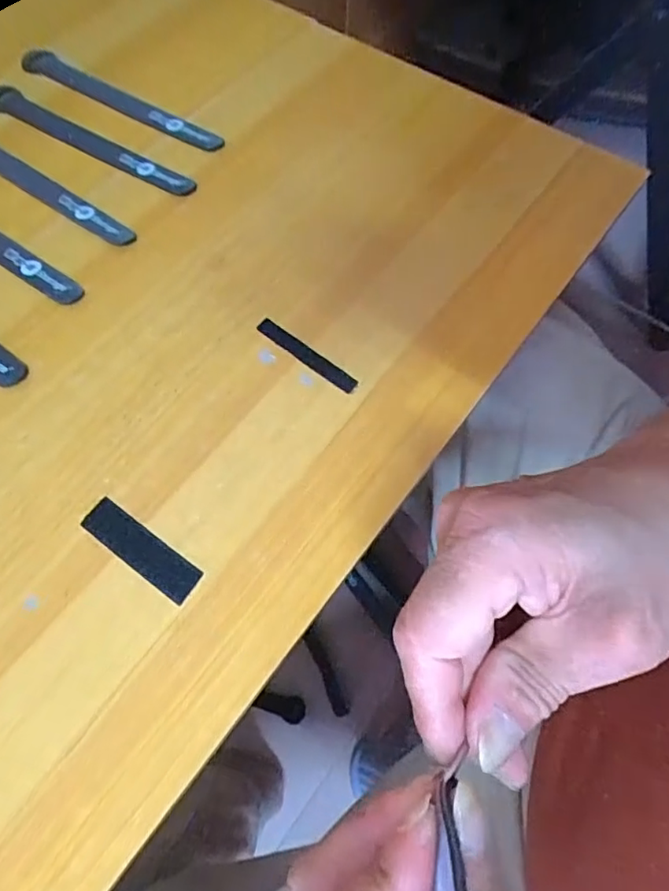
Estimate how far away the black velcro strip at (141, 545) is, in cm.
28.8
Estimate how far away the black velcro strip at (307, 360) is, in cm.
33.3
